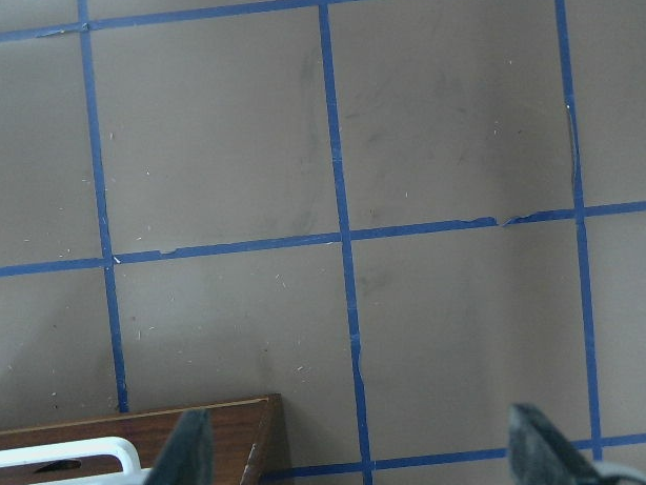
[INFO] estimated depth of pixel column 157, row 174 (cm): 49.6
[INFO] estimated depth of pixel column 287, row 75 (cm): 49.2
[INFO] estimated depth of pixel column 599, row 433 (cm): 50.5
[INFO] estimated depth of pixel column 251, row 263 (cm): 49.9
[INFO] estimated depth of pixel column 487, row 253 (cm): 49.9
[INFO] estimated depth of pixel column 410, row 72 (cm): 49.2
